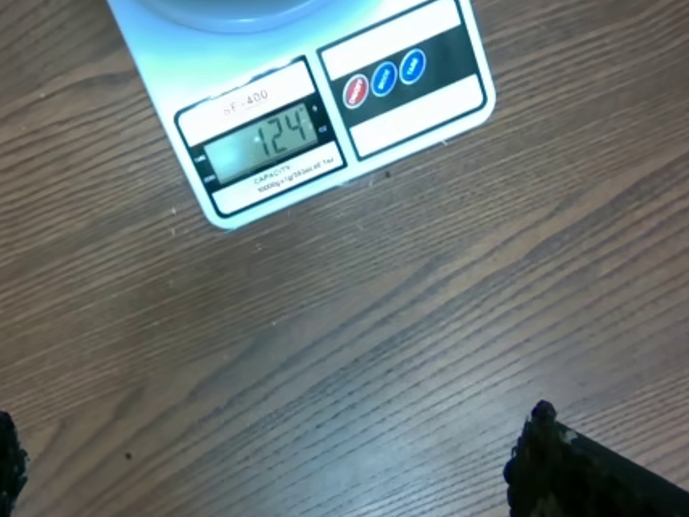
Under 5 inches from my fingertips to the scale @ 404,119? True or false?

false

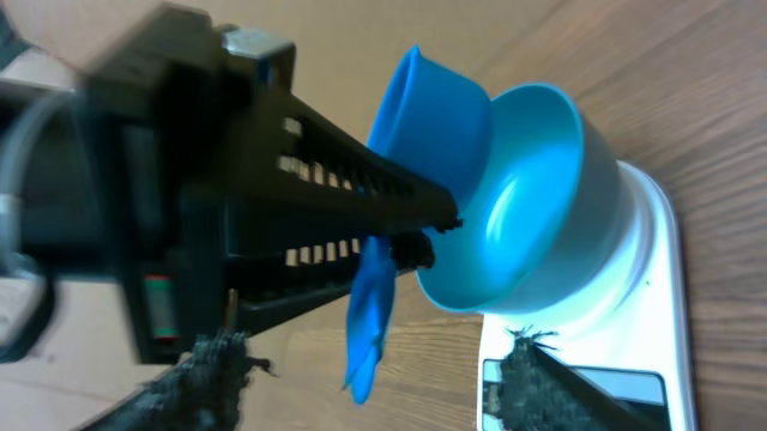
Under 7 inches from my fingertips to the scoop @ 445,108? True or false?

true

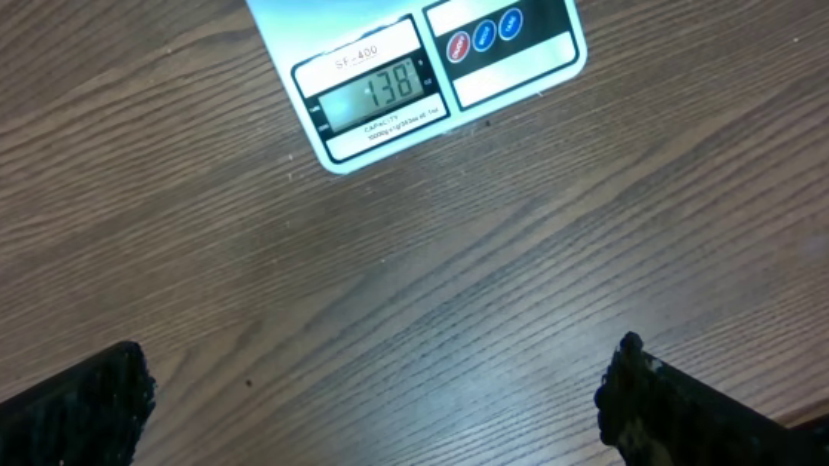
Under 5.4 inches from my fingertips to the white scale @ 500,77? True or false?

false

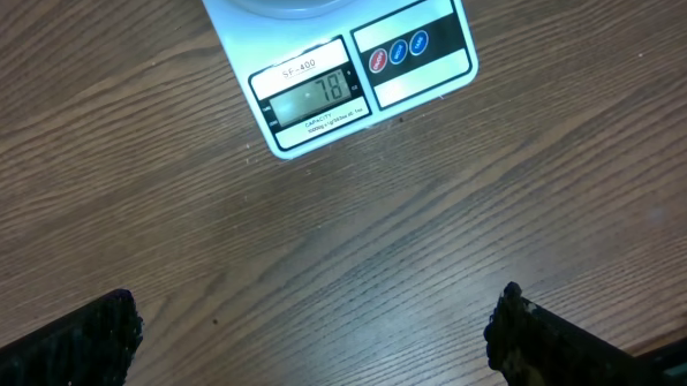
Under 3.5 inches from my fingertips to the scale @ 338,52? True or false?

false

